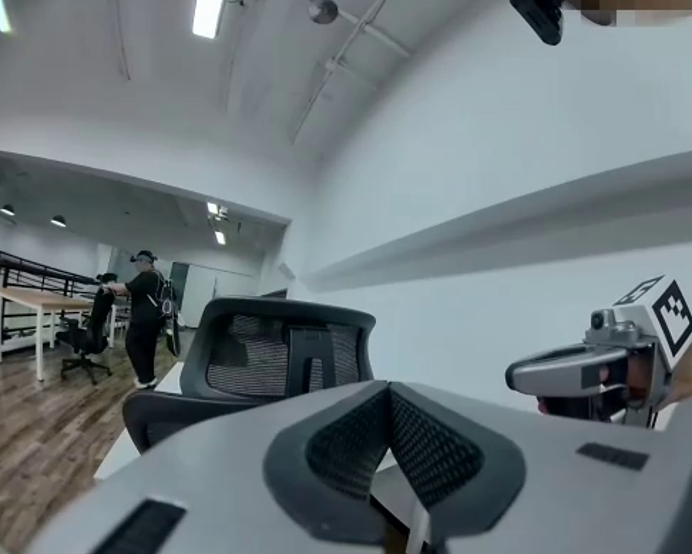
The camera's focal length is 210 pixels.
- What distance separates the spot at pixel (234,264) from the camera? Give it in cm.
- 484.8 cm
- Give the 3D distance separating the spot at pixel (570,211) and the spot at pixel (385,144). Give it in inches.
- 43.4 in
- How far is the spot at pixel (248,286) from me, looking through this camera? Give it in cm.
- 493.5 cm
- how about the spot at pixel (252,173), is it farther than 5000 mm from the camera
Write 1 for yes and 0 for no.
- 0
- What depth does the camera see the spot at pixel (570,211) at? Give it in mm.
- 402 mm
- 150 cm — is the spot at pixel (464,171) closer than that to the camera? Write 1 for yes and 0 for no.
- 1
